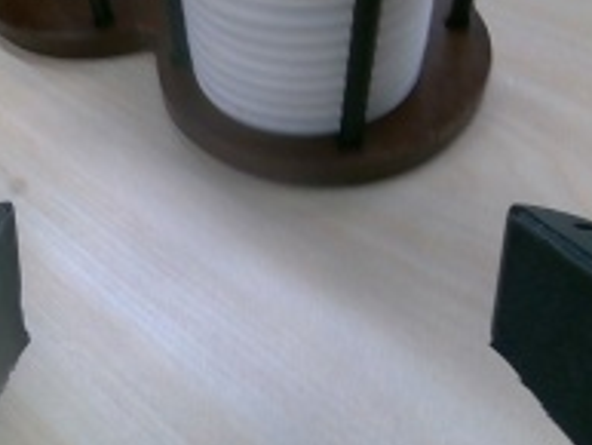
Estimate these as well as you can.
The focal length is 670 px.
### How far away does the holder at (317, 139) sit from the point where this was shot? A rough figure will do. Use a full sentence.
In camera coordinates, the holder at (317, 139) has a depth of 193 millimeters.

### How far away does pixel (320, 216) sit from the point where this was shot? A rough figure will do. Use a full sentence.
In camera coordinates, pixel (320, 216) has a depth of 192 millimeters.

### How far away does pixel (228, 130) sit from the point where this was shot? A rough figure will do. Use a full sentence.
In camera coordinates, pixel (228, 130) has a depth of 196 millimeters.

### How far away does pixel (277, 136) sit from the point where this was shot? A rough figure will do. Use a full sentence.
In camera coordinates, pixel (277, 136) has a depth of 194 millimeters.

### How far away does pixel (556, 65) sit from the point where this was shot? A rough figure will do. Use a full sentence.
In camera coordinates, pixel (556, 65) has a depth of 227 millimeters.

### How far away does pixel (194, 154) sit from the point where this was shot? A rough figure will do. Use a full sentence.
In camera coordinates, pixel (194, 154) has a depth of 206 millimeters.

